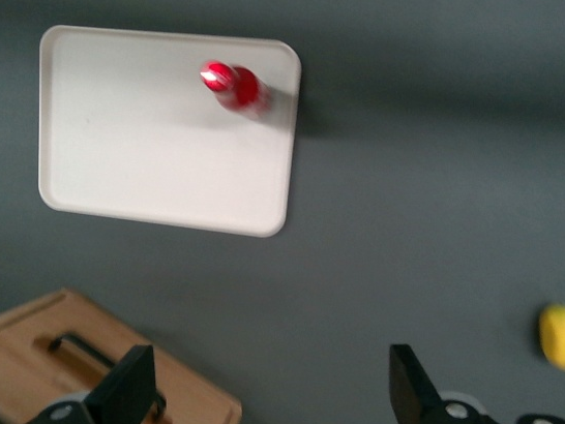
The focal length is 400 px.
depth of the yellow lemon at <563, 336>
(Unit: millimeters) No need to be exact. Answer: 503
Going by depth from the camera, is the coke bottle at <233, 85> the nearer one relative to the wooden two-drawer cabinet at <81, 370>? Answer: yep
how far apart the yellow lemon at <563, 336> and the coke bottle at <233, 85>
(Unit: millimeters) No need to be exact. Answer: 515
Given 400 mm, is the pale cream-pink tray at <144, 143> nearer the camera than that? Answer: nope
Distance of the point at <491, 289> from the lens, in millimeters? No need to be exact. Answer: 549
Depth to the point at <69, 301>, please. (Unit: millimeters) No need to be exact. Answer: 604
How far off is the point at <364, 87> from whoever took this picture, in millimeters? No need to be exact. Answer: 537
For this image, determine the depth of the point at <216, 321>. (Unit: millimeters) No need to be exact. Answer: 605
